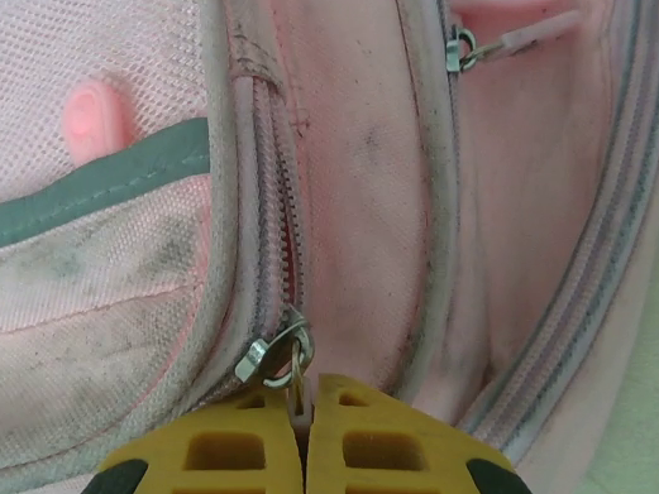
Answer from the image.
1. Of the spot at [595, 452] and the spot at [246, 278], which has the smaller depth?
The spot at [246, 278]
2. depth of the spot at [307, 433]
(Unit: inches)
2.9 inches
3. Determine whether the spot at [305, 391] is positioned farther from the camera than the spot at [654, 470]. Return a boolean.
False
4. So how far away from us is the spot at [655, 298] in this picture? (Unit: inches)
6.2 inches
5. Is the gap between the camera and the spot at [228, 433] smaller than 1 inch? Return a boolean.
False
6. Any idea how far the spot at [654, 470] is from the spot at [228, 433]? (Unit: inches)
5.9 inches
